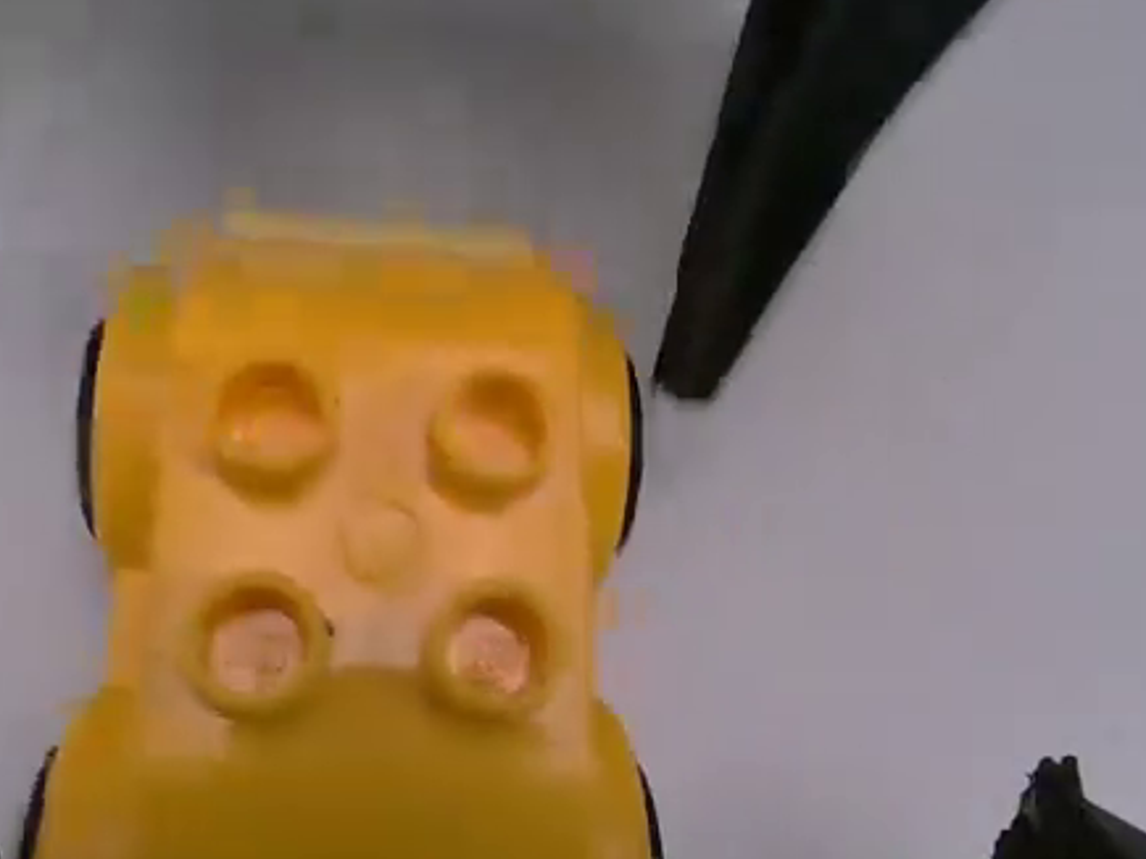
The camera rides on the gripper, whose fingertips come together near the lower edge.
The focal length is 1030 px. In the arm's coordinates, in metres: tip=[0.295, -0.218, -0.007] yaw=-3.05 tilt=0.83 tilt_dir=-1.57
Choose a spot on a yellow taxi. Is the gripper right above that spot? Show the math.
Yellow taxi: at (372, 620)
Going straight down, the gripper lands at: (494, 844)
Offset right in the image ≈ -0.012 m
Offset up in the image ≈ 0.016 m
Image right, in the arm's axes = (cos(yaw), sin(yaw)) = (cos(-3.05), sin(-3.05)) = (-0.996, -0.091)
Image up, in the arm's axes = (-sin(yaw), cos(yaw)) = (0.091, -0.996)
Move = offset right × image right + offset up × image up = -0.012 × (-0.996, -0.091) + 0.016 × (0.091, -0.996) = (0.013, -0.015) m
Target = tip + move = (0.295, -0.218) + (0.013, -0.015) = (0.308, -0.233) m
Distance to move = √(0.013² + (-0.015)²) = 0.01985 m
Lined up (within 0.02 m)? 0.01985 < 0.02, so yes
